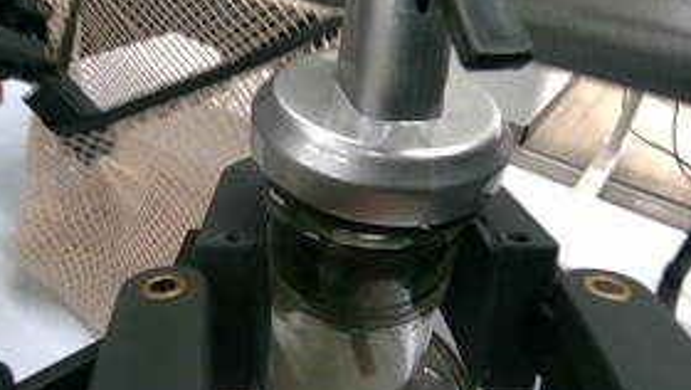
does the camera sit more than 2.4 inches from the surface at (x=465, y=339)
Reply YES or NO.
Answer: YES
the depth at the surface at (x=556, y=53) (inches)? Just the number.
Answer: 6.7
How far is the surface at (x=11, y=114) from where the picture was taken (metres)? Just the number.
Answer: 0.499
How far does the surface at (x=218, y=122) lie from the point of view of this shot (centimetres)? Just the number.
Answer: 21.9
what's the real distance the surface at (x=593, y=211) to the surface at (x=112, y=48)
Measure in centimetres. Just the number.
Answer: 39.7
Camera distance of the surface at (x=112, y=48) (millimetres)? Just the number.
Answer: 269
